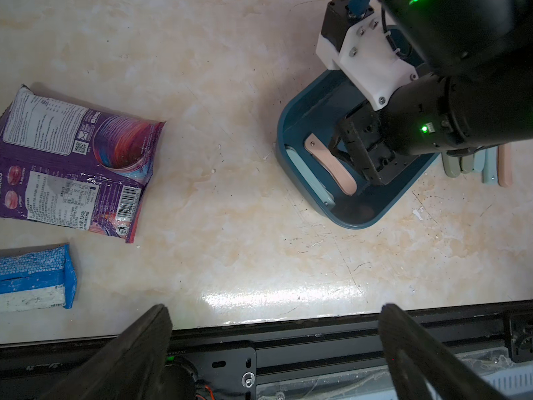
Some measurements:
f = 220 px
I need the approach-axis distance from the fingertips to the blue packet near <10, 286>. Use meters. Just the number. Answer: 0.10
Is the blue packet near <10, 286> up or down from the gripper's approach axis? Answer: down
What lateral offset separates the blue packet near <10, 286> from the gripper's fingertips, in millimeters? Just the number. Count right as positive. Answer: -256
